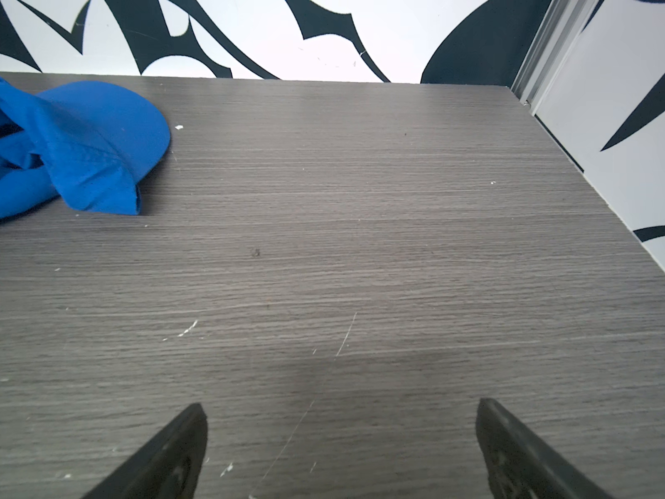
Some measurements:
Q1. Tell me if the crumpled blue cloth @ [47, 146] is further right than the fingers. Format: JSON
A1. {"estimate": false}

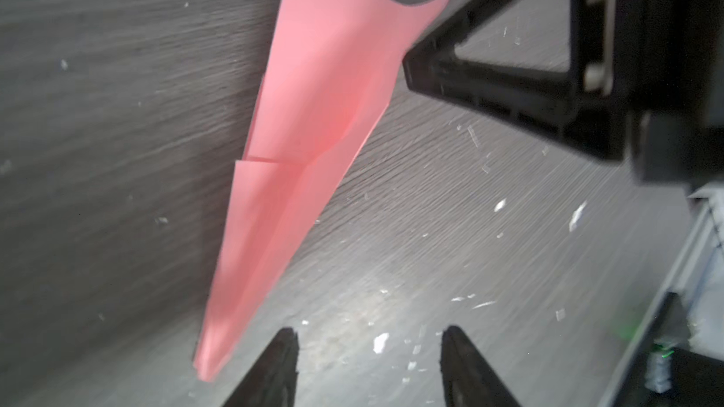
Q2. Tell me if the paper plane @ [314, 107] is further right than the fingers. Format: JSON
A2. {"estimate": false}

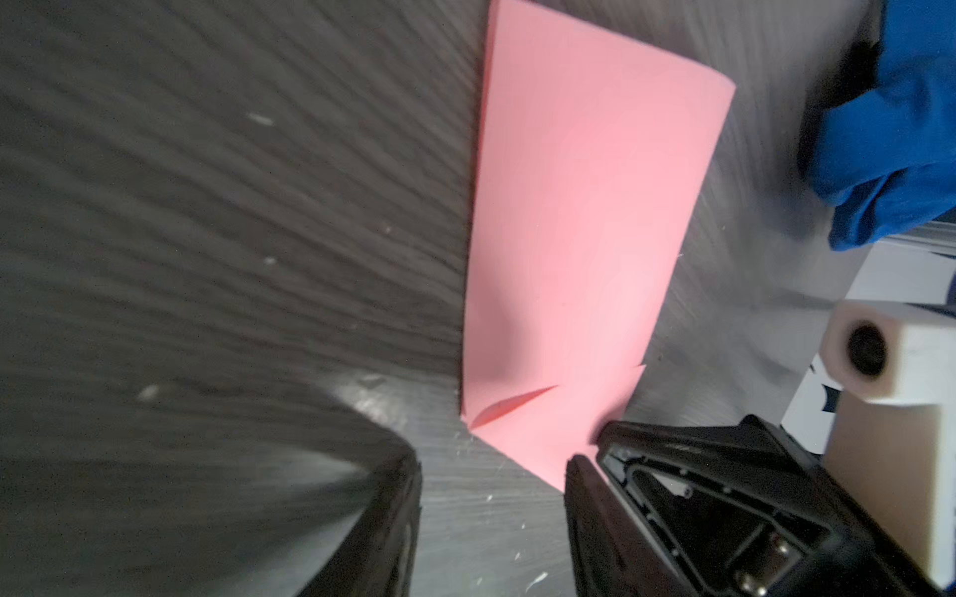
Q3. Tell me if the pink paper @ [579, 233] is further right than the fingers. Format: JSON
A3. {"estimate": true}

